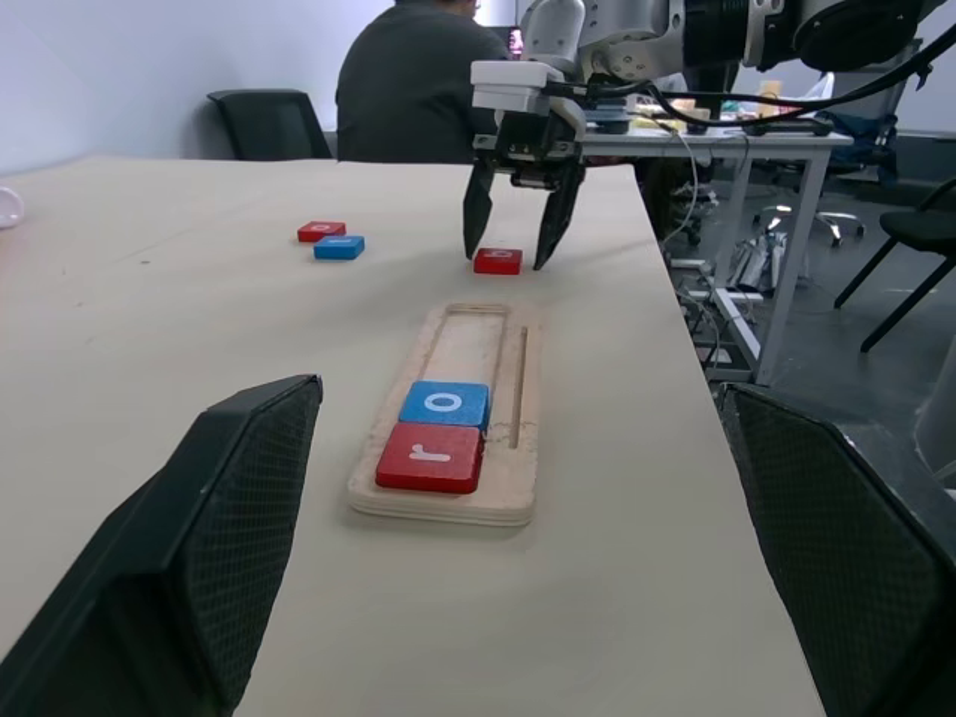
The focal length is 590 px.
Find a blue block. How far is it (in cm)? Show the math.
Position in the image: (439, 404)
Edges: (407, 399), (489, 408)
Size in the image = √((489 - 407)² + (408 - 399)²) = 82 px
Real size ≈ 3.2 cm
Depth = focal length × real size / size in the image = 590 × 3.2 / 82 = 23.0 cm
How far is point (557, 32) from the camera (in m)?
0.370
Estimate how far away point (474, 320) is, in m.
0.316
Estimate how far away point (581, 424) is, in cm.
24.1
